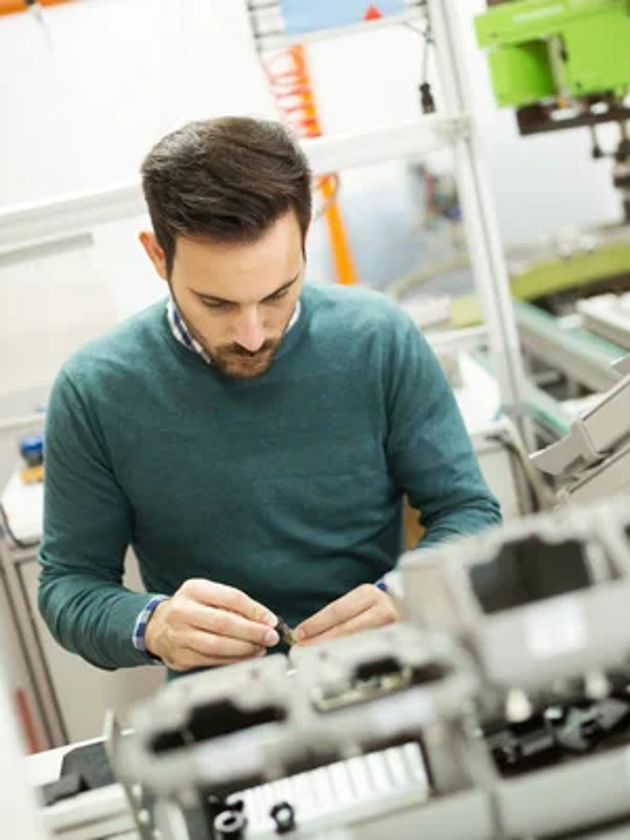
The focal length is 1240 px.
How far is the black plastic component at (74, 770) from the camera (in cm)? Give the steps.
Opposite edges: (38, 789), (110, 763)
Actual size ≈ 6.8 cm
Apparent size = √((110 - 38)² + (789 - 763)²) = 77 px
Depth = focal length × actual size / apparent size = 1240 × 6.8 / 77 = 109.5 cm
